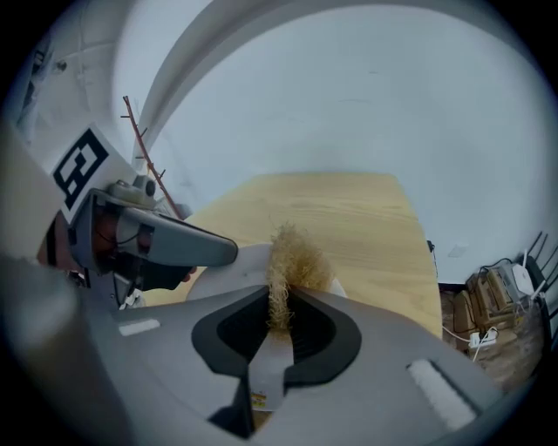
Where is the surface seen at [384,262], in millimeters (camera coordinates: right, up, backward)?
(128, -52, -135)

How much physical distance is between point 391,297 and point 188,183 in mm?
1377

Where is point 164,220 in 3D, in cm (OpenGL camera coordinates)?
(-8.6, 0.0, -7.9)

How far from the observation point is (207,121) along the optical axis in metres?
0.546

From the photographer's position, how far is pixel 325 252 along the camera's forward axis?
17.5cm

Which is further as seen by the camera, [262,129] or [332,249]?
[262,129]

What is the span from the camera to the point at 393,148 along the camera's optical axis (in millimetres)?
302

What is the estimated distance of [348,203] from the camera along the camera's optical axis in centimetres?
25.8

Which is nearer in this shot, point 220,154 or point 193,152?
point 220,154

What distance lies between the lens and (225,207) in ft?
1.272

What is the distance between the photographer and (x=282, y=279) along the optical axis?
3.79 inches

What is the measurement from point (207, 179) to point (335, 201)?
89.8 cm

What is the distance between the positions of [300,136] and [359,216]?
1.215 feet

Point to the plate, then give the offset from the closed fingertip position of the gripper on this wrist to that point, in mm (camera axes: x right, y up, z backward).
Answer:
(241, 275), offset (-31, 1, -11)

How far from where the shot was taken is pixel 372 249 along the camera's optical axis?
156mm

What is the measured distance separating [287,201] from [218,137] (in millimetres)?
581

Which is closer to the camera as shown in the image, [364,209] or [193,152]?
[364,209]

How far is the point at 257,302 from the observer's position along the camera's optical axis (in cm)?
7.7
